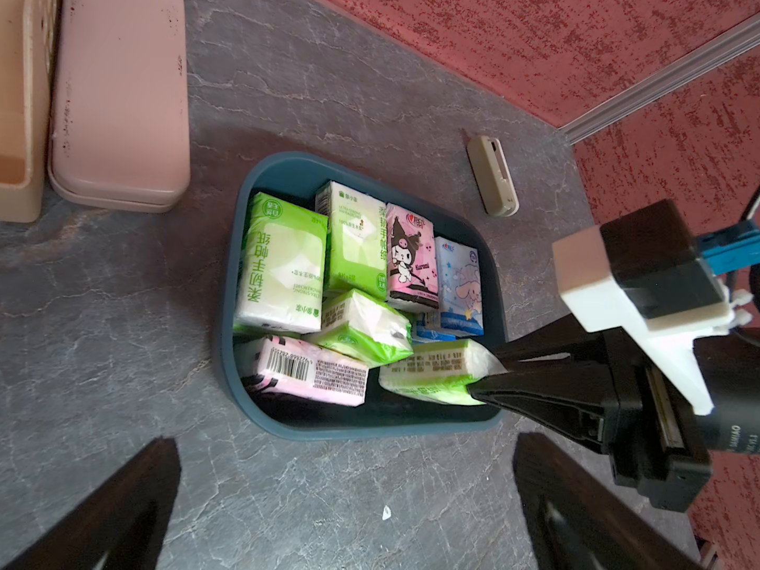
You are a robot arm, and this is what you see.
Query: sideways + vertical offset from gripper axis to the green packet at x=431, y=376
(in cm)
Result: Right by 5.3 centimeters and down by 7.8 centimeters.
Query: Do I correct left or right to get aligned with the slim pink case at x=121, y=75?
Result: Left.
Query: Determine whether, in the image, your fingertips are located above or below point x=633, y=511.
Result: Above.
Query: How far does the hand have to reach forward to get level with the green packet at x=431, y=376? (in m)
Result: Around 0.105 meters.
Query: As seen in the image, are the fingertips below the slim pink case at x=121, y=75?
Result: Yes.
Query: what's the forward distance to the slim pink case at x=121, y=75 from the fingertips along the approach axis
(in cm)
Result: Around 17.8 centimeters.
